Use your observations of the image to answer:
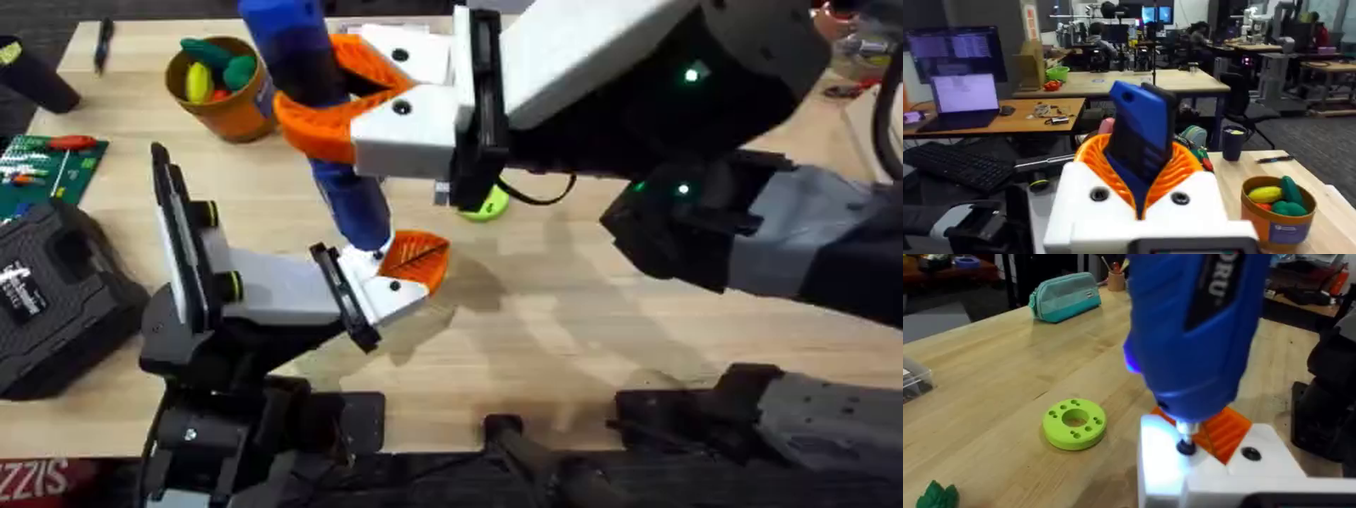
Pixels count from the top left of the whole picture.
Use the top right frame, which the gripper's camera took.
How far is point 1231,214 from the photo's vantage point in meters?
0.64

